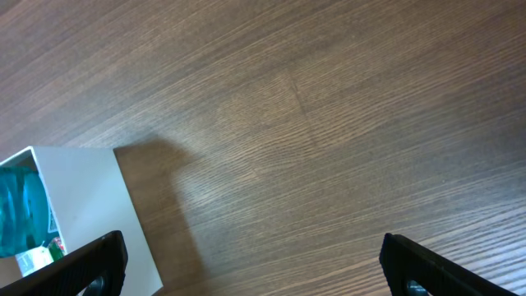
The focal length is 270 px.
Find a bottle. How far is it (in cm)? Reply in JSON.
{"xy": [25, 206], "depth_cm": 22.9}
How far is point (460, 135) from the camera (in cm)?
25.9
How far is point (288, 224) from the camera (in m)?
0.293
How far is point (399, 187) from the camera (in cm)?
27.0
